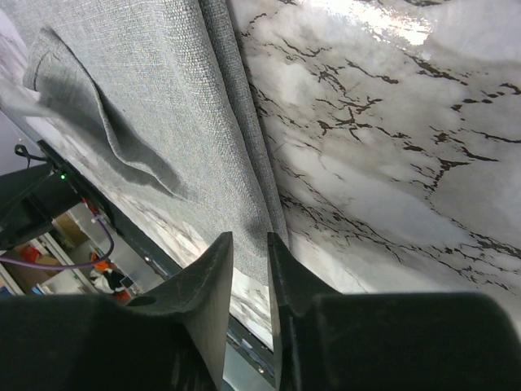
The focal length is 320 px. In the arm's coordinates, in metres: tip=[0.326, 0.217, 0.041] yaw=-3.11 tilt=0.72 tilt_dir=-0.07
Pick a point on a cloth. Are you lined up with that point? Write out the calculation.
Cloth: pixel (147, 76)
Where the gripper would land if lowered straight down: (273, 218)
Offset right in the image ≈ -0.087 m
Offset up in the image ≈ 0.046 m
Image right, in the arm's axes = (cos(yaw), sin(yaw)) = (cos(-3.11), sin(-3.11)) = (-1.000, -0.032)
Image up, in the arm's axes = (-sin(yaw), cos(yaw)) = (0.032, -1.000)
Move = offset right · image right + offset up · image up = -0.087 · (-1.000, -0.032) + 0.046 · (0.032, -1.000) = (0.088, -0.043) m
New position = tip + move = (0.326, 0.217) + (0.088, -0.043) = (0.414, 0.174) m
Length of the move = √(0.088² + (-0.043)²) = 0.098 m
Lined up (within 0.02 m)? 0.098 ≥ 0.02, so no
